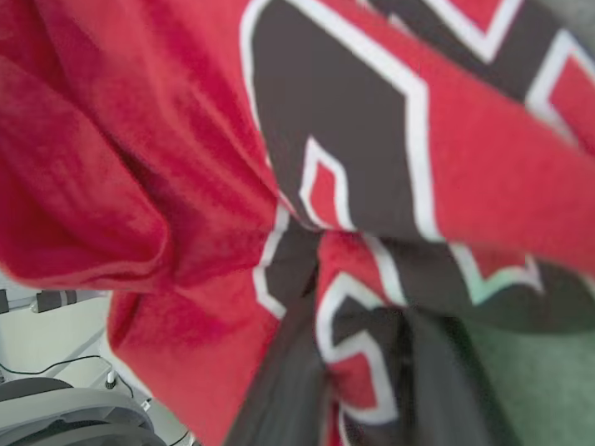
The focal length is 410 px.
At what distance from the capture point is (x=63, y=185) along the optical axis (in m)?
0.131

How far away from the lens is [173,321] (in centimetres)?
12.7

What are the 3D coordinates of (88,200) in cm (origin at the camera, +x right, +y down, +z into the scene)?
(-6.0, -0.7, 13.0)

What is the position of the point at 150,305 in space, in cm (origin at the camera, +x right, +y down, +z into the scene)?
(-4.4, 2.5, 13.4)

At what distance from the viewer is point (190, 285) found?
0.123 meters

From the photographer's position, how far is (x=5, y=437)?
0.971ft

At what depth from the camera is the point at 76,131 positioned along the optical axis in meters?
0.125

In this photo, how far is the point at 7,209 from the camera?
0.426 ft

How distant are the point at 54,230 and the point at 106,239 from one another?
0.054 ft

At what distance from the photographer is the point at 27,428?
0.301 m

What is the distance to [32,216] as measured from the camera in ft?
0.430

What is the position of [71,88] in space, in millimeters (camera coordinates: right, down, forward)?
(-64, -39, 126)

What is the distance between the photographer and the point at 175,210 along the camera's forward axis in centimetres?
12.1
